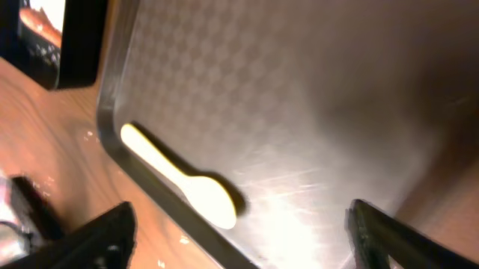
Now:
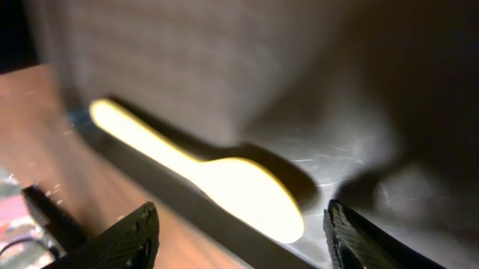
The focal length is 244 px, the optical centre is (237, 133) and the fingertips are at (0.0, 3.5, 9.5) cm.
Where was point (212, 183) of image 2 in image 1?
[191, 190]
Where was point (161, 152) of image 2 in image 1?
[163, 166]
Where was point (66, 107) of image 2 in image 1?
[95, 122]
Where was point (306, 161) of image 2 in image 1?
[245, 186]
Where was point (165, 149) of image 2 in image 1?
[166, 164]
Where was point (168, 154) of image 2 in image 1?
[167, 168]
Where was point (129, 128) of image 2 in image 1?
[145, 148]
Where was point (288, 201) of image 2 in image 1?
[231, 206]
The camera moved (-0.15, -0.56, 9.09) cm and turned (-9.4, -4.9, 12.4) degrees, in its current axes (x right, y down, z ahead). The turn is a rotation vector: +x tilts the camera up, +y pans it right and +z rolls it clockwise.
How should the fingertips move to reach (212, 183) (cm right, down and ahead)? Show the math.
In image 1: (191, 190)
Lens distortion: small
Without the rotation = (191, 190) rotated by (9.4, 4.9, -12.4) degrees = (222, 155)
Disparity in y = 155 − 183 = -28 px
Pixels from centre = 155 − 133 = 22 px
Depth = (focal length × move down − pixels from centre × move ahead) / disparity = (244 × (-0.56) − 22 × 9.09) / (-28) = (-136.64 − 199.98) / (-28) = -336.62 / (-28) = 12.0 cm
Right of the camera = (x − centre x) × depth / focal length = (212 − 237) × 12.0 / 244 = -1.2 cm
Down from the camera = (y − centre y) × depth / focal length = (183 − 133) × 12.0 / 244 = 2.5 cm
Offset = (right, down, depth) − fingertips = (-1.2, 2.5, 12.0) − (0.0, 3.5, 9.5) = (-1.2, -1.0, 2.5) cm
Between the fingers? no
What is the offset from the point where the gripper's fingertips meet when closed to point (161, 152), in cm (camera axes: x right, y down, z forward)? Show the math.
In image 1: (163, 166)
Lens distortion: small
Without the rotation = (163, 166) rotated by (9.4, 4.9, -12.4) degrees = (190, 138)
Disparity in x = 190 − 161 = 29 px
Pixels from centre = 190 − 237 = -47 px
Depth = (focal length × move right − pixels from centre × move ahead) / disparity = (244 × (-0.15) − (-47) × 9.09) / 29 = (-36.6 − (-427.23)) / 29 = 390.63 / 29 = 13.5 cm
Right of the camera = (x − centre x) × depth / focal length = (161 − 237) × 13.5 / 244 = -4.2 cm
Down from the camera = (y − centre y) × depth / focal length = (152 − 133) × 13.5 / 244 = 1.1 cm
Offset = (right, down, depth) − fingertips = (-4.2, 1.1, 13.5) − (0.0, 3.5, 9.5) = (-4.2, -2.4, 4.0) cm
Between the fingers? no
